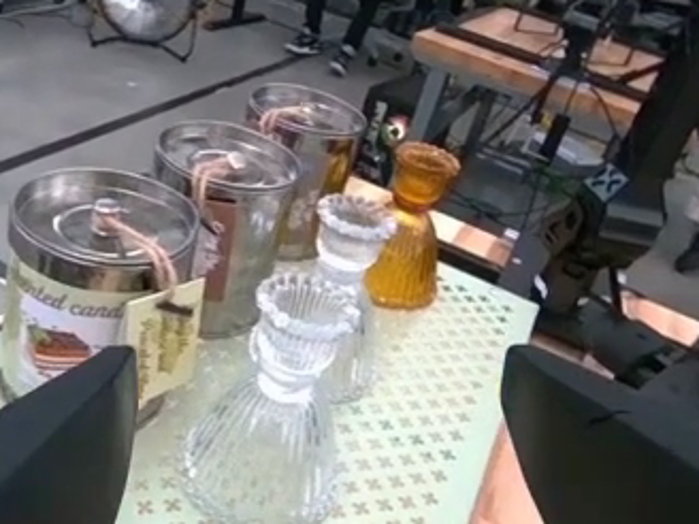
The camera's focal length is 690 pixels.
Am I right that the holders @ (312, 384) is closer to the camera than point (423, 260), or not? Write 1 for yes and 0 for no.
1
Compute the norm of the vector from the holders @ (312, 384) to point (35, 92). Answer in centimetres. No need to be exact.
327 cm
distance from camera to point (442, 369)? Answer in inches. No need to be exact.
15 in
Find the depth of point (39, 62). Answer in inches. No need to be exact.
132 in
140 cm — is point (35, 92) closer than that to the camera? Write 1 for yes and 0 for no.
0
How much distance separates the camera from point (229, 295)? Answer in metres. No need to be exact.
0.34 m
